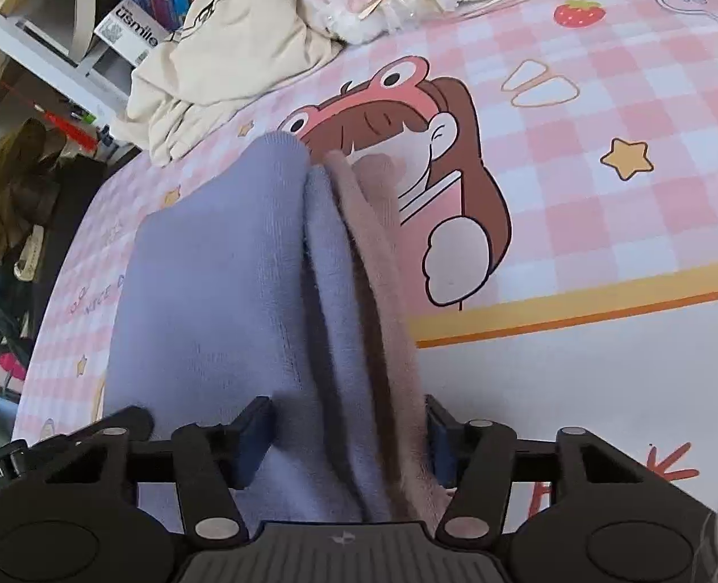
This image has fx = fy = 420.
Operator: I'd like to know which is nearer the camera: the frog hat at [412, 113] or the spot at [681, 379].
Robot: the spot at [681, 379]
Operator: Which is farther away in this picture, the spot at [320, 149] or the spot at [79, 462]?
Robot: the spot at [320, 149]
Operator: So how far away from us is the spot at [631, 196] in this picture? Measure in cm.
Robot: 15.4 cm
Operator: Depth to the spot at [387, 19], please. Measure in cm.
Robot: 29.7 cm
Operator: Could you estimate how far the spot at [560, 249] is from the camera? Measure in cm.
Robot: 16.4 cm
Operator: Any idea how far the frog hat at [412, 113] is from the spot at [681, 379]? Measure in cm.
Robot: 21.4 cm
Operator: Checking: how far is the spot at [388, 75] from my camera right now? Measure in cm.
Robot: 28.8 cm
